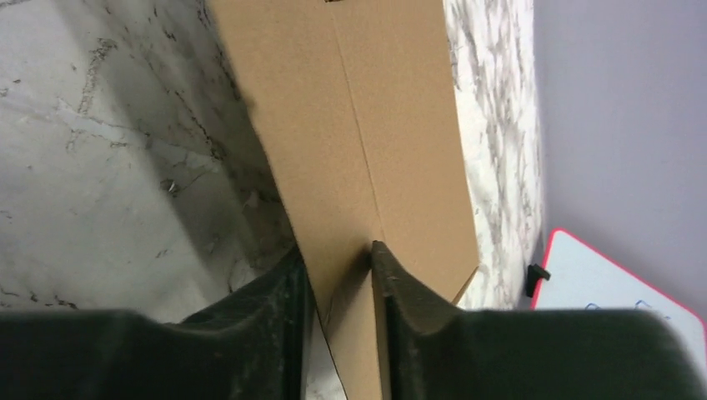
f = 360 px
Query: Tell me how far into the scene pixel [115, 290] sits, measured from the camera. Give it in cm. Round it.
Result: 12
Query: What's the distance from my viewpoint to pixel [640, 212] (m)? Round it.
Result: 0.60
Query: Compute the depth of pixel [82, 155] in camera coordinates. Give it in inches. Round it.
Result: 4
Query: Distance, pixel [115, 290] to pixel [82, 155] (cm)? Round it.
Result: 5
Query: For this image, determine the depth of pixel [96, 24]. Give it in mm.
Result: 113
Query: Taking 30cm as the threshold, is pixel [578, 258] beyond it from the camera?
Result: yep
